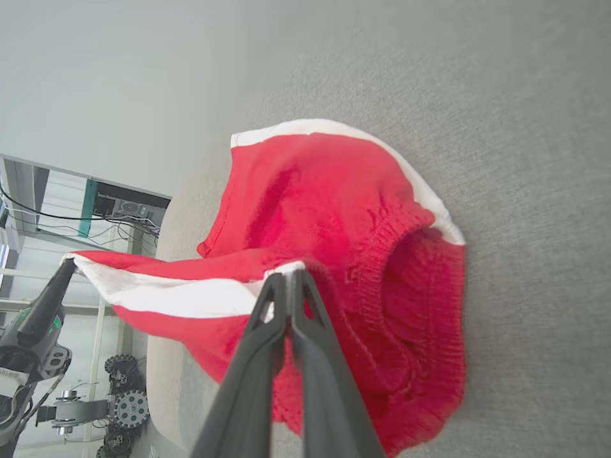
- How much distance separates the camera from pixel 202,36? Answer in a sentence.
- It's roughly 59.8 cm from the lens.
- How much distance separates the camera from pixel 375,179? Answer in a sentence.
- It's roughly 17.4 cm from the lens.
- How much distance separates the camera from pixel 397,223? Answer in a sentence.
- It's roughly 15.2 cm from the lens.
